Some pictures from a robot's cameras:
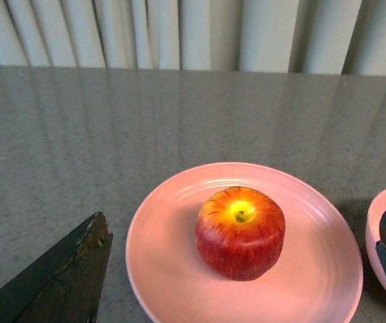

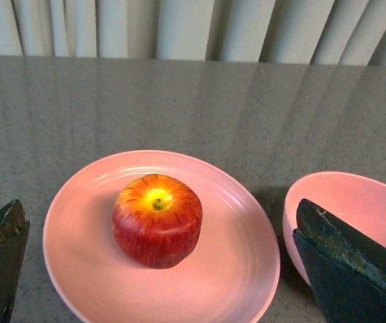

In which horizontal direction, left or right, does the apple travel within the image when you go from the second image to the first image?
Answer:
Right.
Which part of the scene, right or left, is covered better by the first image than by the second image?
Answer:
Left.
